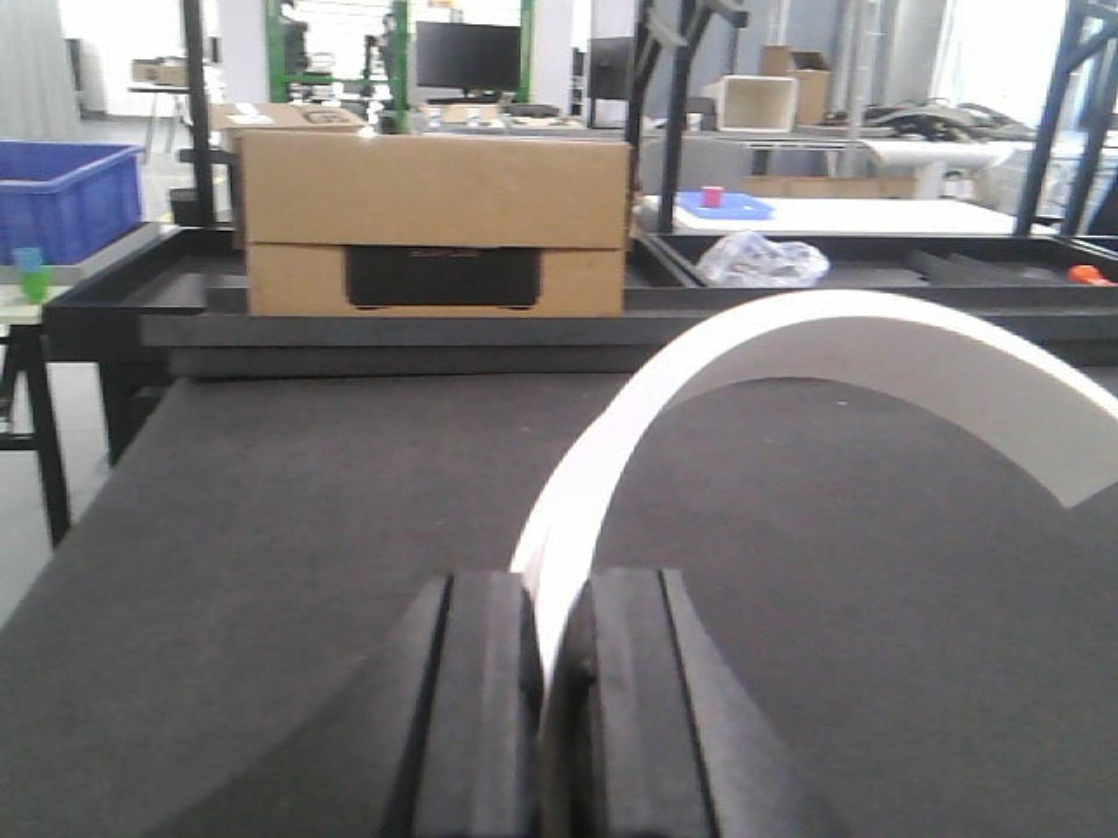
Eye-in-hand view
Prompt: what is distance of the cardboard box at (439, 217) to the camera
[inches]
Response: 41.0 in

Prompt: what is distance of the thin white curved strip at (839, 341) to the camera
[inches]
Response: 6.5 in

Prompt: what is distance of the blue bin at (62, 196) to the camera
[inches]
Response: 61.1 in

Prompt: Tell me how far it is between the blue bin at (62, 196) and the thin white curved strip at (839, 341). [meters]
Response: 1.683 m

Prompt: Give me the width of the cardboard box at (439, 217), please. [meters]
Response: 0.212 m

